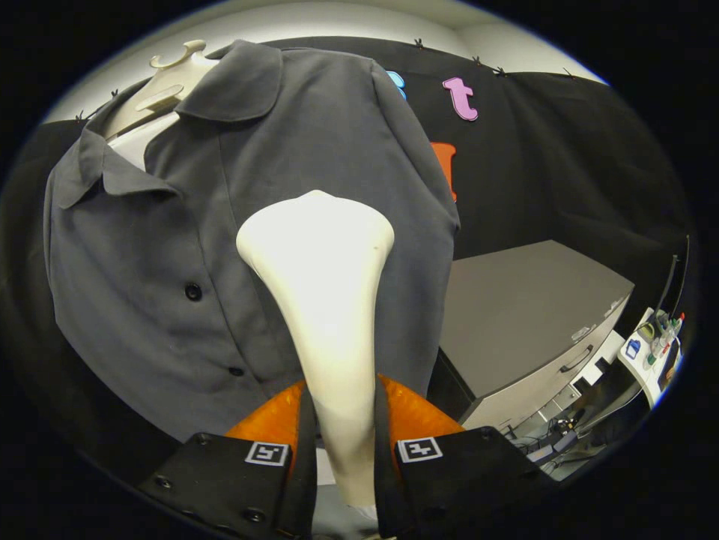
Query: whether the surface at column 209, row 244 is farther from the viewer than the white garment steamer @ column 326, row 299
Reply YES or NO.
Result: YES.
